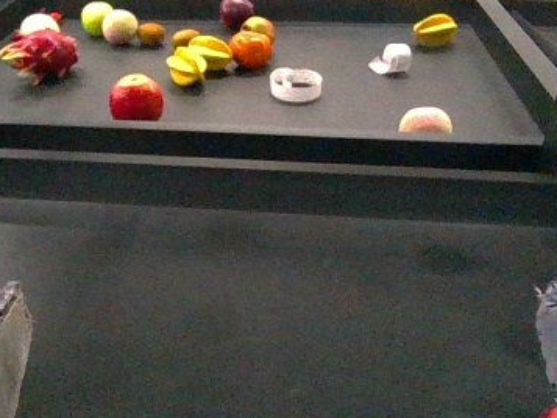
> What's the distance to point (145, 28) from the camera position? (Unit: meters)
I'd say 1.372 metres.
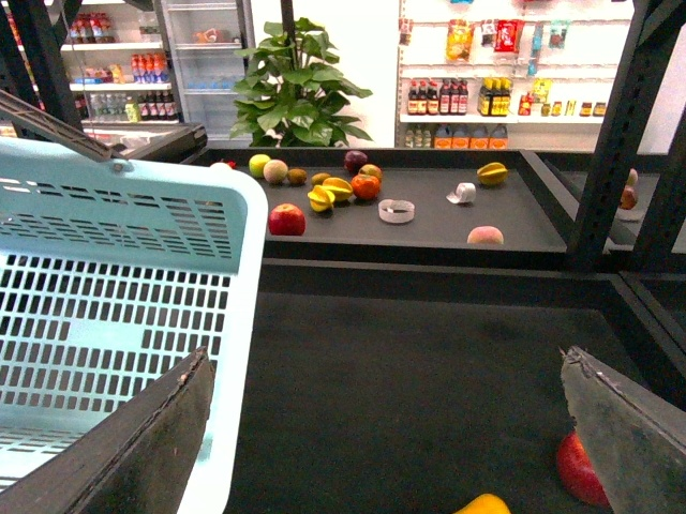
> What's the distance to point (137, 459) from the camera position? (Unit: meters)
I'd say 0.070 metres.
